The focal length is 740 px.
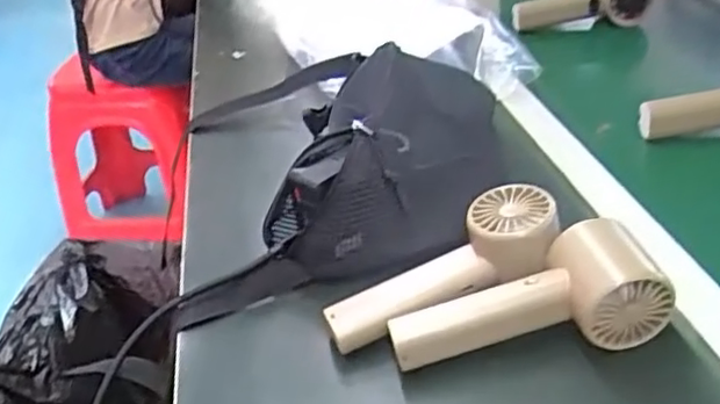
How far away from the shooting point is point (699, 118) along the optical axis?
25.06 inches

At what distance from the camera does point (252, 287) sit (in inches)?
20.55

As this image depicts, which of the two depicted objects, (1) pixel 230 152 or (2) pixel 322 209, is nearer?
(2) pixel 322 209

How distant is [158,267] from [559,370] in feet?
1.685

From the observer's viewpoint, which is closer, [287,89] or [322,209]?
[322,209]

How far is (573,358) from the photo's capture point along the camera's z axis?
436 mm

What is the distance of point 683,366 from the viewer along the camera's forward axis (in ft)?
1.349

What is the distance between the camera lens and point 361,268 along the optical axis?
20.32 inches

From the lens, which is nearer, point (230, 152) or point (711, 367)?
point (711, 367)

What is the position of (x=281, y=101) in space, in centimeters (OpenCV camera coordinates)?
(-7.9, -10.1, 74.7)

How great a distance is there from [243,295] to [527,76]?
36.9 cm

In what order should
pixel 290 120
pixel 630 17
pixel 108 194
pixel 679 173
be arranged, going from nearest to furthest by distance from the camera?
pixel 679 173 < pixel 290 120 < pixel 630 17 < pixel 108 194

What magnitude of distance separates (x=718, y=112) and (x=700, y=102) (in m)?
0.018

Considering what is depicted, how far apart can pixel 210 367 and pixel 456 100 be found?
29.7cm

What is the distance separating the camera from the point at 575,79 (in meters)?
0.899

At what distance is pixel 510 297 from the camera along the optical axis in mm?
432

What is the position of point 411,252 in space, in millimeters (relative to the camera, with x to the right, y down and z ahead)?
(36, 35, 517)

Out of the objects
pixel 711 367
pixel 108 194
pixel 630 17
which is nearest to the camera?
pixel 711 367

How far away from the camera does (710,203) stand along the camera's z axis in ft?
2.044

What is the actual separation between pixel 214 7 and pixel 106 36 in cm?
51.6

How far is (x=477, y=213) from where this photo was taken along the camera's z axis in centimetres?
47.5

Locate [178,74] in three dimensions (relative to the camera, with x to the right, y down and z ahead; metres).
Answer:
(-0.367, -0.257, 1.503)

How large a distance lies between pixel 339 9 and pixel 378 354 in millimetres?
569
